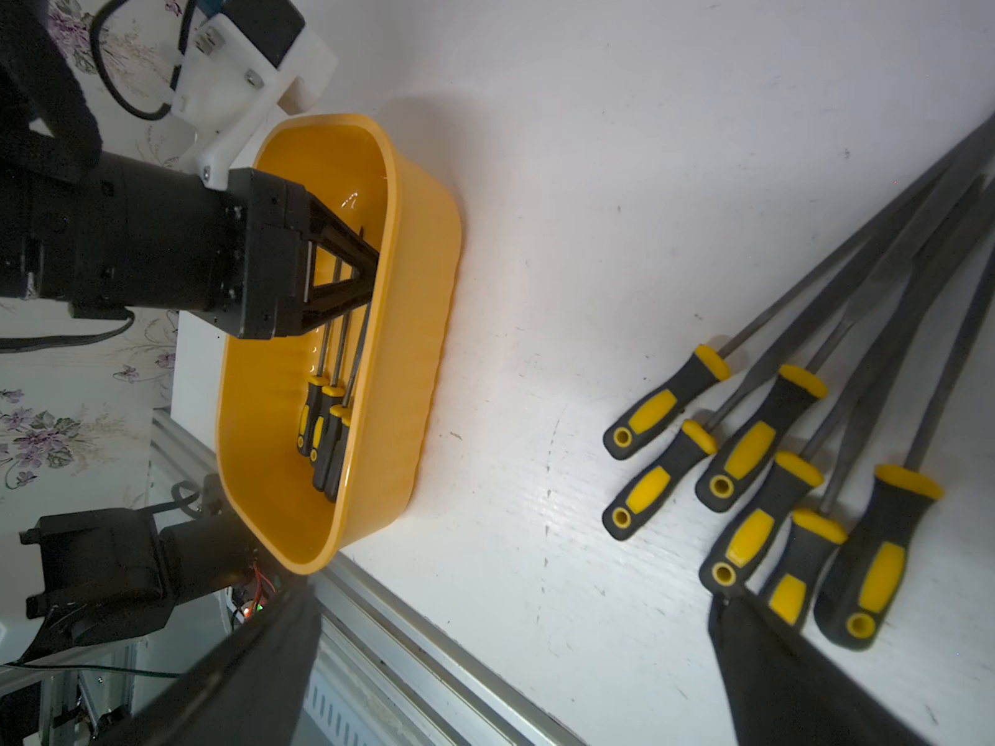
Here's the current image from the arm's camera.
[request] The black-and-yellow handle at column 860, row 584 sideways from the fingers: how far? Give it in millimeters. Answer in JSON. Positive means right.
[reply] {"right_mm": 118}
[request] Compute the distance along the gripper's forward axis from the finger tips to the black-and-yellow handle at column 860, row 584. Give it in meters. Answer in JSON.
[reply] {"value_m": 0.034}
